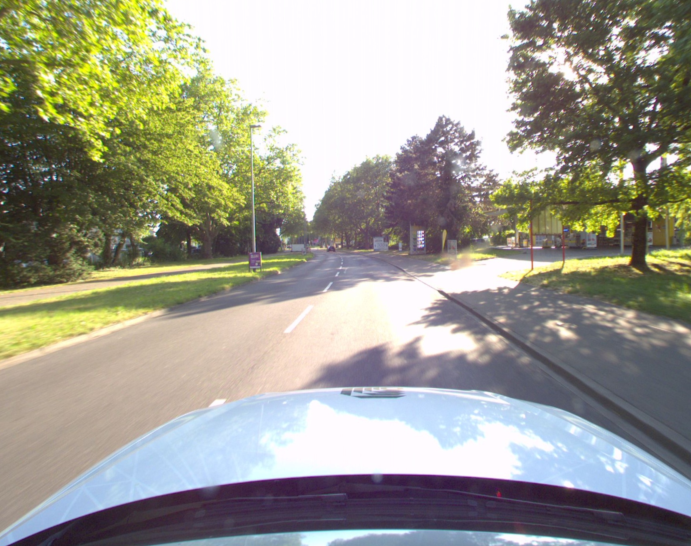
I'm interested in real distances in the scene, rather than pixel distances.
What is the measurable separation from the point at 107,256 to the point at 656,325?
32238 mm

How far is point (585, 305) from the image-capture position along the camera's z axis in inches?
314

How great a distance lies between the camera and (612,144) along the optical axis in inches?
474

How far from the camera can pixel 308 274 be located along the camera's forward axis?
21240 millimetres

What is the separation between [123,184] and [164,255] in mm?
20319

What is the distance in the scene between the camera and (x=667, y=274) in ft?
35.5

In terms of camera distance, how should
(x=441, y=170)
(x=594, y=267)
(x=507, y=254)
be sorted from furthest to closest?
(x=441, y=170), (x=507, y=254), (x=594, y=267)

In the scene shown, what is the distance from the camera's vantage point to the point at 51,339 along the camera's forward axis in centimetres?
686

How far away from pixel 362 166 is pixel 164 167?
53.1 metres

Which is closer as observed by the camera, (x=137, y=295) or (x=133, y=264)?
(x=137, y=295)

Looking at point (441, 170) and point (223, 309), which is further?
point (441, 170)

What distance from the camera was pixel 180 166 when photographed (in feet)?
76.9

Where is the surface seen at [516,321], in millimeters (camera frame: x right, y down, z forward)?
(3168, 876, 7011)

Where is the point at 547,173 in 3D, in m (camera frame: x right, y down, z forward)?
(7.82, -3.79, 14.10)

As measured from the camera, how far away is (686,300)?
23.0 ft

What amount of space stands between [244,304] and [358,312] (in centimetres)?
363

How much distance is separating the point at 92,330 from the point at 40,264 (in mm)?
16383

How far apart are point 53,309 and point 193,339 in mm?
4757

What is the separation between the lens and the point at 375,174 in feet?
235

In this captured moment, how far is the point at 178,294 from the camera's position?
479 inches

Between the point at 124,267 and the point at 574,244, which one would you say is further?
the point at 574,244

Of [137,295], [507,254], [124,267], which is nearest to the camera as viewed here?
[137,295]

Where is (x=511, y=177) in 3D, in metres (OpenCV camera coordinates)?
(7.94, -4.50, 17.60)
